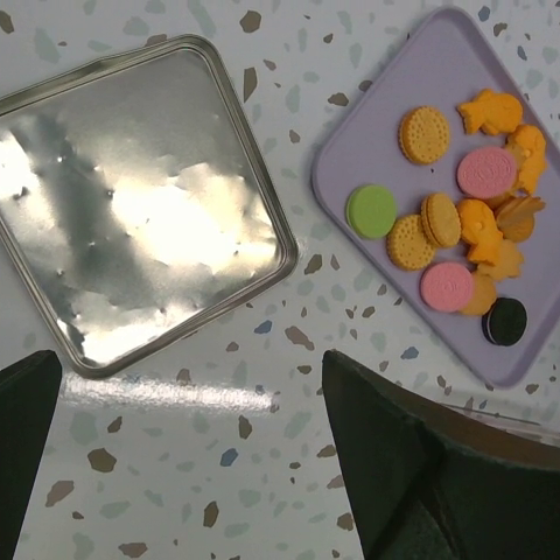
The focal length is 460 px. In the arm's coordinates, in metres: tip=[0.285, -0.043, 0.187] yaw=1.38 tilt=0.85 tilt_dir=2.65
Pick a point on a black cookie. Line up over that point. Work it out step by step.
Black cookie: at (505, 321)
Spot straight below the gripper: (117, 309)
Offset right in the picture ≈ 0.357 m
Offset up in the picture ≈ -0.022 m
Picture right, in the arm's axes = (cos(yaw), sin(yaw)) = (cos(1.38), sin(1.38)) = (0.190, 0.982)
Picture up, in the arm's axes = (-sin(yaw), cos(yaw)) = (-0.982, 0.190)
Move = offset right × picture right + offset up × picture up = 0.357 × (0.190, 0.982) + (-0.022) × (-0.982, 0.190) = (0.089, 0.346) m
New position = tip + move = (0.285, -0.043) + (0.089, 0.346) = (0.374, 0.303) m
Distance to move = √(0.089² + 0.346²) = 0.357 m
Lined up before moving (within 0.02 m)? 0.357 ≥ 0.02, so no
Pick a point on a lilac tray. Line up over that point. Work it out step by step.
Lilac tray: at (446, 63)
Spot straight below the gripper: (117, 309)
Offset right in the picture ≈ 0.284 m
Offset up in the picture ≈ 0.208 m
Picture right, in the arm's axes = (cos(yaw), sin(yaw)) = (cos(1.38), sin(1.38)) = (0.190, 0.982)
Picture up, in the arm's axes = (-sin(yaw), cos(yaw)) = (-0.982, 0.190)
Move = offset right × picture right + offset up × picture up = 0.284 × (0.190, 0.982) + 0.208 × (-0.982, 0.190) = (-0.150, 0.318) m
New position = tip + move = (0.285, -0.043) + (-0.150, 0.318) = (0.135, 0.275) m
Distance to move = √((-0.150)² + 0.318²) = 0.352 m
Lined up before moving (within 0.02 m)? 0.352 ≥ 0.02, so no
